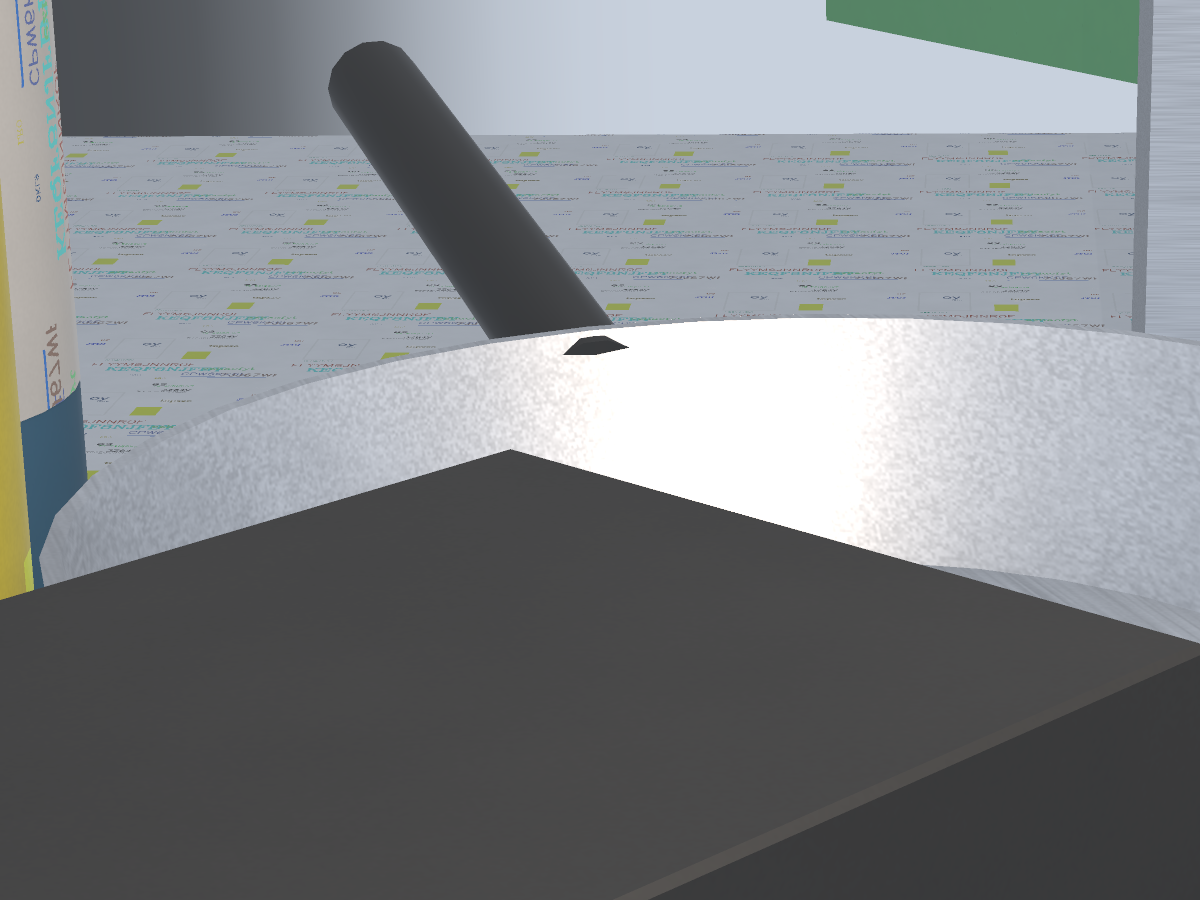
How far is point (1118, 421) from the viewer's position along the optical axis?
1.879 feet

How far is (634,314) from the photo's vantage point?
384.1 centimetres

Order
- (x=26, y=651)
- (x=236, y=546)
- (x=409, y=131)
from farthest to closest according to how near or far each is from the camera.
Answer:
(x=409, y=131) → (x=236, y=546) → (x=26, y=651)

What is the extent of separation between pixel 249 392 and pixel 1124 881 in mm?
3282

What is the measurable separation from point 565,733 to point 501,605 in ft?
0.115

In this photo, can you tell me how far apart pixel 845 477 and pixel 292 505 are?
0.109 m

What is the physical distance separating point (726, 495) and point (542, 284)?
59 millimetres

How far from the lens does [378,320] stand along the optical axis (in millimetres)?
3845

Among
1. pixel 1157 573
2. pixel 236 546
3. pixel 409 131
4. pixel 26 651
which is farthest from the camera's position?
pixel 409 131

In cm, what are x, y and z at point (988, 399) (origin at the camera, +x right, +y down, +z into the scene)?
(7.3, -0.9, 58.4)

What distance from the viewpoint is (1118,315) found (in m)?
3.775

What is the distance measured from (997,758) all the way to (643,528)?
68 mm

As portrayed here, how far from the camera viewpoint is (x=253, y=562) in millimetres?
324

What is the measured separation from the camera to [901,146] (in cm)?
480.4

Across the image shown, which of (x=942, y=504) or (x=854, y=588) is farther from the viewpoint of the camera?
(x=942, y=504)

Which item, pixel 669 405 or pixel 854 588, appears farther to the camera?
pixel 669 405

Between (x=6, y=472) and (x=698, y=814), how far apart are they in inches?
8.08

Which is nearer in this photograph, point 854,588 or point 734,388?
point 854,588

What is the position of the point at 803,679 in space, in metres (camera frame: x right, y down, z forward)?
(0.019, 0.021, 0.288)

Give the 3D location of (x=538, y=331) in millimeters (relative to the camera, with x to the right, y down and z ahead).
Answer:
(-12, -23, 598)

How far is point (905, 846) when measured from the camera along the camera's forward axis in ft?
0.876

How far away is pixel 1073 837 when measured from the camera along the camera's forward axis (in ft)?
0.934

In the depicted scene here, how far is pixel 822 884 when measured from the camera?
26.0 cm
